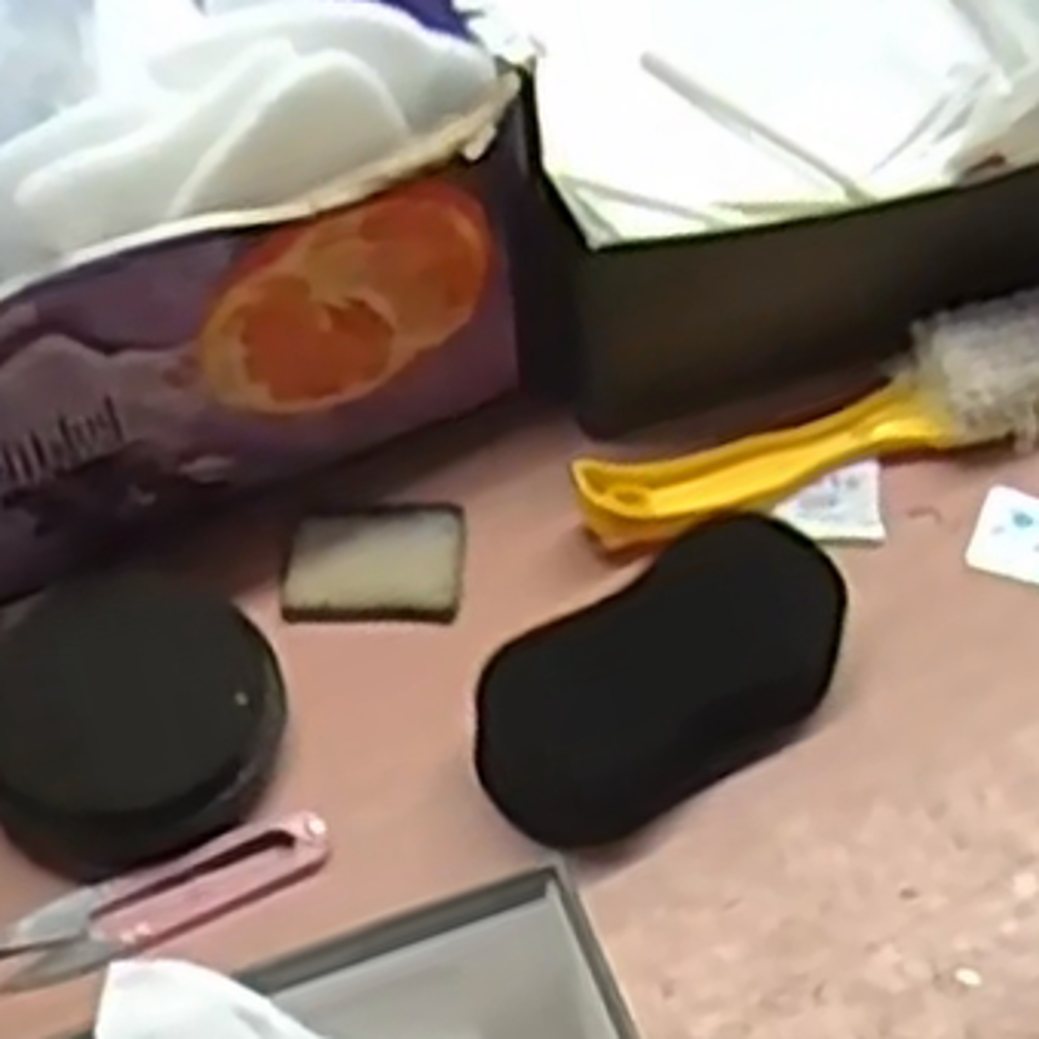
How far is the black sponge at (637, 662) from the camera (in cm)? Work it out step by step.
Edge pixels: (483, 792), (840, 573)
True span ~ 13.4 cm
Apparent span = sqrt((840 - 483)**2 + (792 - 573)**2) = 419 px
Focal length ~ 2040 px
Depth = focal length * true span / apparent span = 2040 * 13.4 / 419 = 65.2 cm
